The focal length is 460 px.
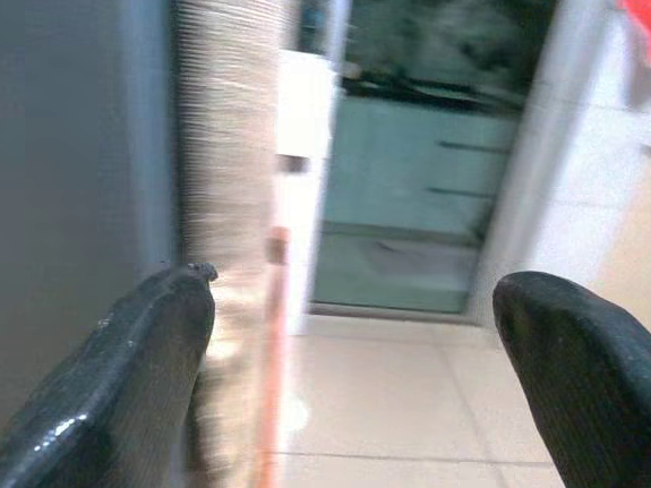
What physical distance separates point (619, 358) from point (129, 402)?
0.221 ft

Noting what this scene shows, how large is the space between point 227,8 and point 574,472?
0.564 feet

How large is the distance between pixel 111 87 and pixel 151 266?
7.3 centimetres

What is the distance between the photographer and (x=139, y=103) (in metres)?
0.17

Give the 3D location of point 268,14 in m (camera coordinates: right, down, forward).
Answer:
(-0.022, -0.091, 0.184)

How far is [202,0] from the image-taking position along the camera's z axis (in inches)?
6.41

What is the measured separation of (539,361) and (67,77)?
6.81 inches

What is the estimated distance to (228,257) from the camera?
206mm

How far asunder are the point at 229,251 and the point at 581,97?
3.600ft

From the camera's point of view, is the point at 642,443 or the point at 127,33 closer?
the point at 642,443

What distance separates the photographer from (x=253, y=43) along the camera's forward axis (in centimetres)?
18.1

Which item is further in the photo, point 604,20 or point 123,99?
point 604,20

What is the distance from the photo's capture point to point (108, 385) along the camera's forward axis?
6.0 cm

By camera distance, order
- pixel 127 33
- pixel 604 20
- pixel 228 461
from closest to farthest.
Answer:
pixel 127 33 < pixel 228 461 < pixel 604 20

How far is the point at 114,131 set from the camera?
17.3cm

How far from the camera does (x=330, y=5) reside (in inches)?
40.02

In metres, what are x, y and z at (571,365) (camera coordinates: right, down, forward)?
(0.039, 0.019, 0.073)

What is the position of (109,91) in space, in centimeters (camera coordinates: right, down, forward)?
(-7.8, -5.5, 16.7)

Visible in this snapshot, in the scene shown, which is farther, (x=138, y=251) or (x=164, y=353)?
(x=138, y=251)

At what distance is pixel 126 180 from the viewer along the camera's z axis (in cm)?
18.1

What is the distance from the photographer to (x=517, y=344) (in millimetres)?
91

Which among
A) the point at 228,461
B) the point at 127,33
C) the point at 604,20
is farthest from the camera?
the point at 604,20

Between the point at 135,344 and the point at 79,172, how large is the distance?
138 mm
